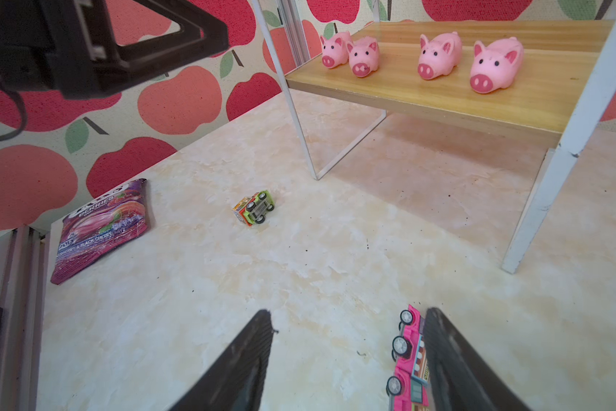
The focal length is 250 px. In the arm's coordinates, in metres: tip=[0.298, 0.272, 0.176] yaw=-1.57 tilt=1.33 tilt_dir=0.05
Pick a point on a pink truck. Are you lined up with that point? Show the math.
Pink truck: pixel (409, 353)
Going straight down, the gripper lands at: (382, 410)
Gap right in the picture ≈ 0.027 m
Gap up in the picture ≈ 0.029 m
Picture right, in the arm's axes = (cos(yaw), sin(yaw)) = (cos(-1.57), sin(-1.57)) = (0.001, -1.000)
Picture up, in the arm's axes = (-sin(yaw), cos(yaw)) = (1.000, 0.001)
Move = gap right × picture right + gap up × picture up = 0.027 × (0.001, -1.000) + 0.029 × (1.000, 0.001) = (0.029, -0.027) m
Goal = tip + move = (0.298, 0.272) + (0.029, -0.027) = (0.327, 0.245) m
Distance to move = √(0.029² + (-0.027)²) = 0.040 m
Lined up (within 0.02 m)? 0.040 ≥ 0.02, so no
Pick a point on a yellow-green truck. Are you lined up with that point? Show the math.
Yellow-green truck: pixel (254, 208)
Going straight down, the gripper lands at: (382, 410)
Gap right in the picture ≈ -0.164 m
Gap up in the picture ≈ 0.210 m
Picture right, in the arm's axes = (cos(yaw), sin(yaw)) = (cos(-1.57), sin(-1.57)) = (0.001, -1.000)
Picture up, in the arm's axes = (-sin(yaw), cos(yaw)) = (1.000, 0.001)
Move = gap right × picture right + gap up × picture up = -0.164 × (0.001, -1.000) + 0.210 × (1.000, 0.001) = (0.210, 0.164) m
Goal = tip + move = (0.298, 0.272) + (0.210, 0.164) = (0.508, 0.436) m
Distance to move = √(0.210² + 0.164²) = 0.266 m
Lined up (within 0.02 m)? 0.266 ≥ 0.02, so no
